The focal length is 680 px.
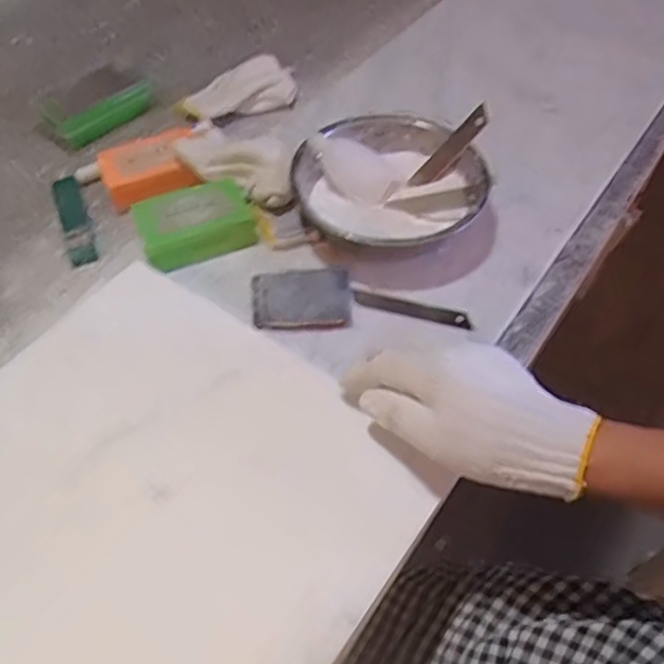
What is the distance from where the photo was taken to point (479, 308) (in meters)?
0.535

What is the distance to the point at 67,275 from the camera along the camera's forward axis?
56.9 cm

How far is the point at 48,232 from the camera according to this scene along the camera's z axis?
604mm

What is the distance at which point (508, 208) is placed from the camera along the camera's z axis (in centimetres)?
60.2

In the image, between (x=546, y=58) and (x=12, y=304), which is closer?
(x=12, y=304)

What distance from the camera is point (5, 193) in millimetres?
642

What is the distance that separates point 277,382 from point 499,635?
0.774ft

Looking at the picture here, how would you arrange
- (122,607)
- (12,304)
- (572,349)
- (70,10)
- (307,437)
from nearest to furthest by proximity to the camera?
(122,607) → (307,437) → (12,304) → (70,10) → (572,349)

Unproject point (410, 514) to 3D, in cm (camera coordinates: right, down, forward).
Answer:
(4.8, 11.0, 40.9)

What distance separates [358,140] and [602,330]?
1.077m

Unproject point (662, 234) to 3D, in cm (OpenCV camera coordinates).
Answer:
(79.1, -23.3, 162.4)

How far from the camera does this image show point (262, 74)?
0.720 m

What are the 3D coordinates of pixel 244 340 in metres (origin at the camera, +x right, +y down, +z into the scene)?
(-0.065, 0.006, 0.503)

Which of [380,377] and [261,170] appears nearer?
[380,377]

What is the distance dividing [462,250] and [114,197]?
12.36 inches

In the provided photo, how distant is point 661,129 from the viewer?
70.8 cm

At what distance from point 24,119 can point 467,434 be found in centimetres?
57.9

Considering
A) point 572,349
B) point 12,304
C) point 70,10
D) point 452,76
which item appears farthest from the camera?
point 572,349

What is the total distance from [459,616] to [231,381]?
0.788 ft

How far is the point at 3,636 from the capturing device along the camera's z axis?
0.374 m

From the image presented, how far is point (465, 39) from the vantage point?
76.0cm

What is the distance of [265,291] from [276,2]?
471 mm

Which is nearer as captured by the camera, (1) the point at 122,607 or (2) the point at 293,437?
(1) the point at 122,607
